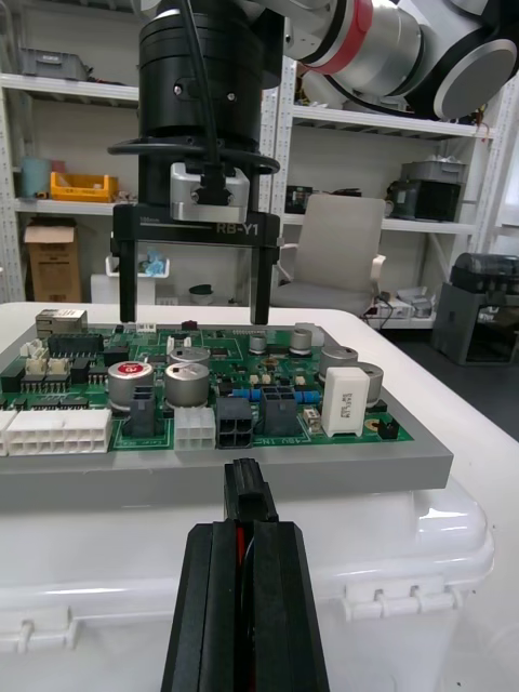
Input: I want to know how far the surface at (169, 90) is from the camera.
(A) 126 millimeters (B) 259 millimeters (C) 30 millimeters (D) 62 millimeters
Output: B
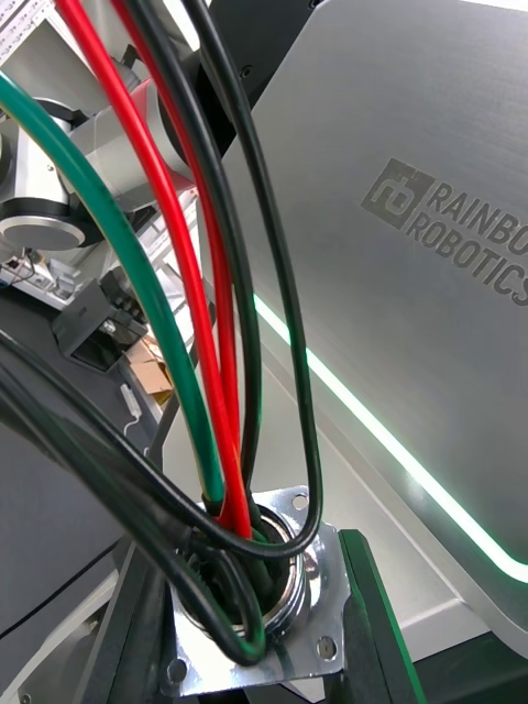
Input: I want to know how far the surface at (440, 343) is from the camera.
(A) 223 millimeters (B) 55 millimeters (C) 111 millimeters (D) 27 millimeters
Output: C
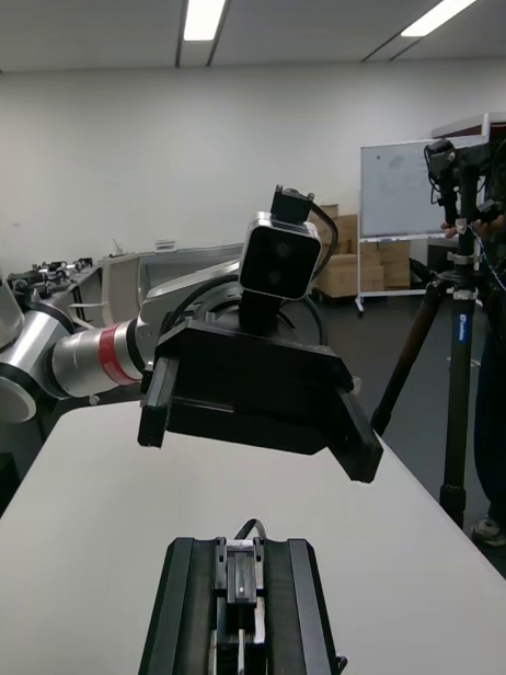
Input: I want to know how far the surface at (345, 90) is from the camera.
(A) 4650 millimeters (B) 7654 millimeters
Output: A
